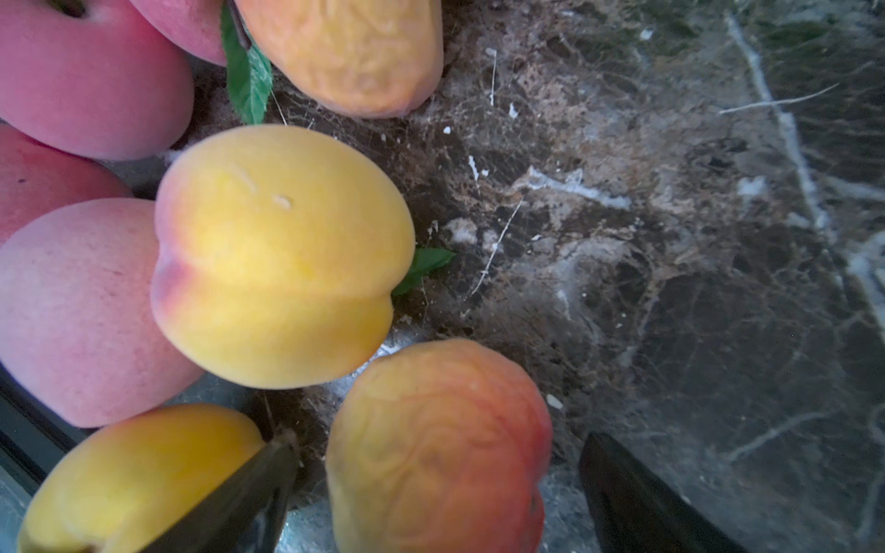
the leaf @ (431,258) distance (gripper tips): 66 mm.
